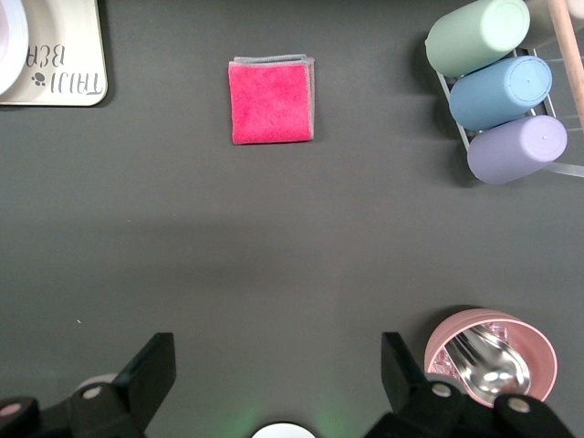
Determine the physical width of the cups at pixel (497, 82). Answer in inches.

I'd say 2.6 in.

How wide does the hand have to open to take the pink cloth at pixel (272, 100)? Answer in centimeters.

Something like 12.0 cm.

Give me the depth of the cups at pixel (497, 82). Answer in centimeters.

Roughly 38.0 cm.

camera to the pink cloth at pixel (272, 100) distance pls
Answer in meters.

The pink cloth at pixel (272, 100) sits about 0.509 m away.

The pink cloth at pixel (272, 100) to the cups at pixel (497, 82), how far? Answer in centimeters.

Roughly 28.5 cm.

